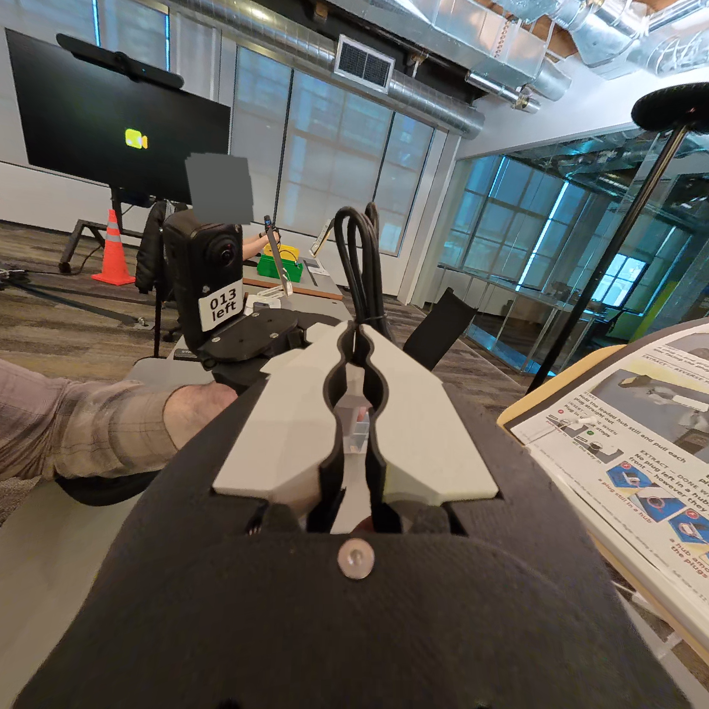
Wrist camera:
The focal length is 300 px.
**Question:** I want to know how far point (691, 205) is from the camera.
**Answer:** 3.562 m.

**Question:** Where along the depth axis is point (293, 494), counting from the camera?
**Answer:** 0.066 m.

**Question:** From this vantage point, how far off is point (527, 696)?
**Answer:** 0.037 m.

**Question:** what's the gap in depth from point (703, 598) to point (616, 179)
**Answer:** 4.419 m.

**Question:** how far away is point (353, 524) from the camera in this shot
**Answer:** 0.417 m.

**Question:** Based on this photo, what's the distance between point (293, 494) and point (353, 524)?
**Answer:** 0.408 m.

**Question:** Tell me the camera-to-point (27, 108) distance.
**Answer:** 2.600 m.

